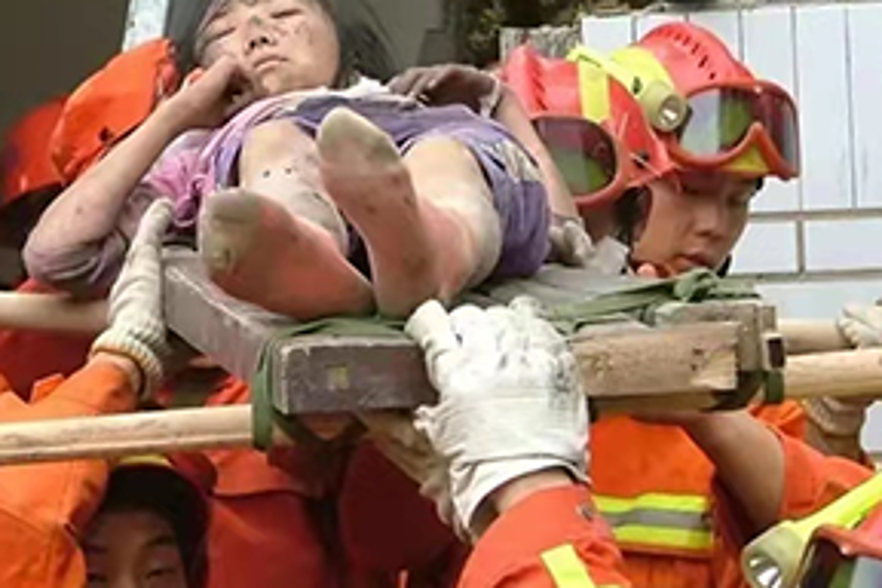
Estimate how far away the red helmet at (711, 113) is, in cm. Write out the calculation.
Opposite edges: (653, 131), (800, 131)
Real size ≈ 22.7 cm
Size in the image = 800 − 653 = 147 px
Focal length ≈ 2580 px
Depth = focal length × real size ÷ size in the image = 2580 × 22.7 ÷ 147 = 398.4 cm
